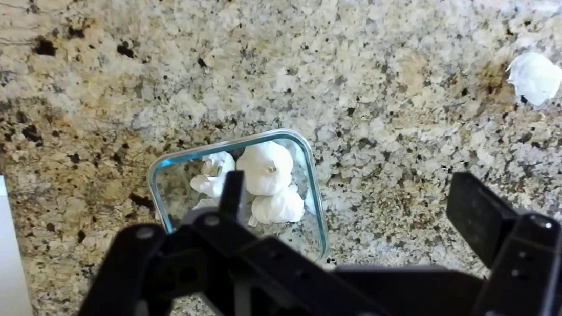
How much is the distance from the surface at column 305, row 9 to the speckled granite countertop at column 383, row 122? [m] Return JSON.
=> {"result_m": 0.150}
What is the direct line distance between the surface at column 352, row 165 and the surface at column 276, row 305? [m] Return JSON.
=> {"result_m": 0.363}
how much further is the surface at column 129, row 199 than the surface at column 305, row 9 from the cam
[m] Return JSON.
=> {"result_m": 0.062}
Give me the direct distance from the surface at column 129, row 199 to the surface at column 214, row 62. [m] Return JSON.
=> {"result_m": 0.190}
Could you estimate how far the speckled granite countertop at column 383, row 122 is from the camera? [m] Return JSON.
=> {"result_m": 0.424}
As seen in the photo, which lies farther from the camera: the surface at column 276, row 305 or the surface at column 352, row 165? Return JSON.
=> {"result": "surface at column 352, row 165"}
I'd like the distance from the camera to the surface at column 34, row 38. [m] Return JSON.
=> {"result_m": 0.371}
